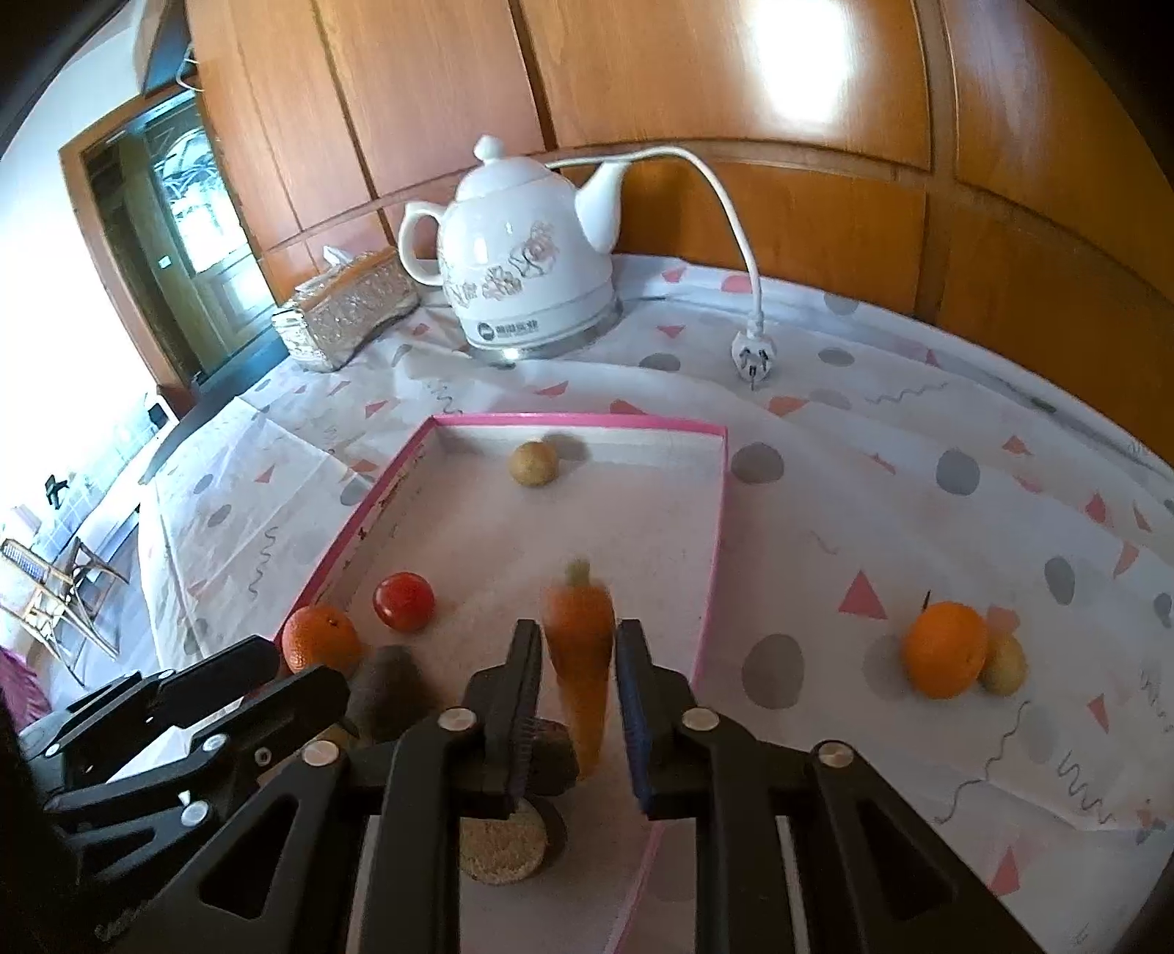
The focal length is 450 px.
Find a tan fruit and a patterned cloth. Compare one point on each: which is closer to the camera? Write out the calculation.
Tan fruit: at (536, 461), depth ≈ 24.2 cm
Patterned cloth: at (899, 461), depth ≈ 21.5 cm
Compare the depths: 21.5 < 24.2
Closer to the camera: patterned cloth
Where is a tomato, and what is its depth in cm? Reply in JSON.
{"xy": [405, 601], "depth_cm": 19.3}
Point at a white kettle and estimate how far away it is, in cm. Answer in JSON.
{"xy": [523, 243], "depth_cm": 29.5}
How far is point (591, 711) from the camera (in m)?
0.11
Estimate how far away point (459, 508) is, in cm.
25.6
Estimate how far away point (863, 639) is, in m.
0.16
